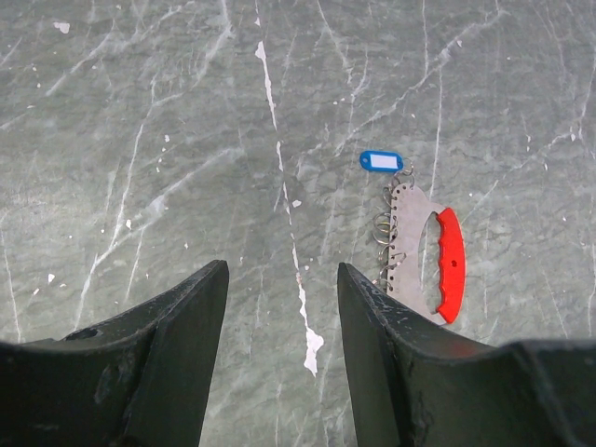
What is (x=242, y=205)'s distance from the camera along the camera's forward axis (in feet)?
1.067

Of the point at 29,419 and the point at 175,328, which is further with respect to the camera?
the point at 175,328

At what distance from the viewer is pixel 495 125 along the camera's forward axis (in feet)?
1.438

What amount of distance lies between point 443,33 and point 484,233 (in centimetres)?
25.8

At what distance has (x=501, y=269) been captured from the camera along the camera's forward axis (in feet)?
1.270

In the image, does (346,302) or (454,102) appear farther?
(454,102)

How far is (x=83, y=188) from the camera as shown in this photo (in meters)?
0.292

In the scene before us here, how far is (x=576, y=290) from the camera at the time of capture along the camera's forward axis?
41.0 centimetres

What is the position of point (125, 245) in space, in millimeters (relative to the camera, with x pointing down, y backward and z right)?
(15, -290, -137)

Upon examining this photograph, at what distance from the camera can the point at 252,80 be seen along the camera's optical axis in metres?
0.359

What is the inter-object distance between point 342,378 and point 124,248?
8.31 inches

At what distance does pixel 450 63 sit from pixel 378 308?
44.4cm

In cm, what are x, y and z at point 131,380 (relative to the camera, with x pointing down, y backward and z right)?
(2.7, -6.4, -2.9)

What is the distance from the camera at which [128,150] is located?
309 mm

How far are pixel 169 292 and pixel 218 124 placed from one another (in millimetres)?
261

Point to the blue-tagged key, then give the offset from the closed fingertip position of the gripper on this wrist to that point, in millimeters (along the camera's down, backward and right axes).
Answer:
[381,161], offset (-85, -225, 85)

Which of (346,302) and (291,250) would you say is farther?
(291,250)

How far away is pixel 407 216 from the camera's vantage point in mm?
370
